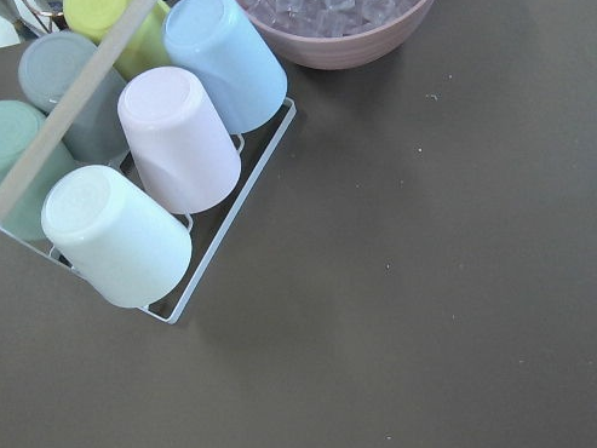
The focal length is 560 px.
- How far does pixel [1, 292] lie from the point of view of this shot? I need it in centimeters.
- approx. 51.5 cm
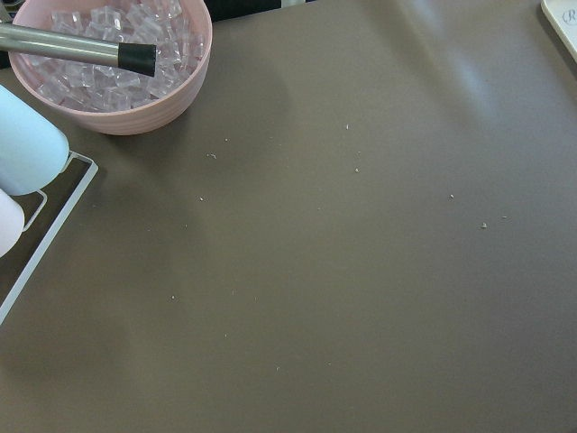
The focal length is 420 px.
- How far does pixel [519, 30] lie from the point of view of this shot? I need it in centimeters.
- approx. 58.9 cm
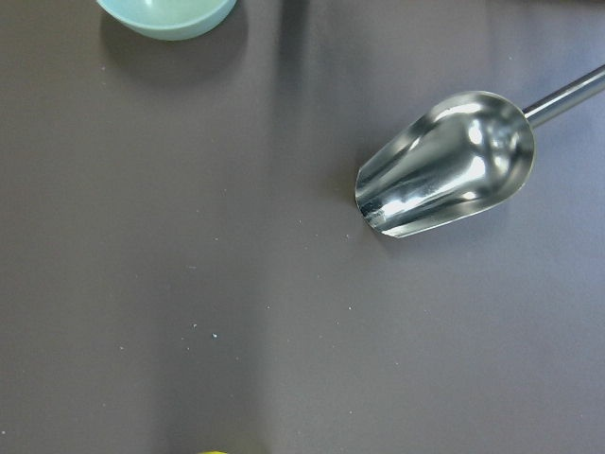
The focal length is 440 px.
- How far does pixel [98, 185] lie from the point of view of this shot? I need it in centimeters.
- approx. 38.7 cm
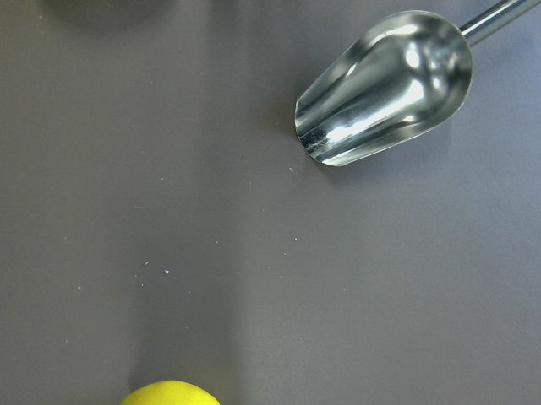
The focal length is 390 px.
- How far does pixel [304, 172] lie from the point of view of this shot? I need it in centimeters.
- approx. 35.0 cm
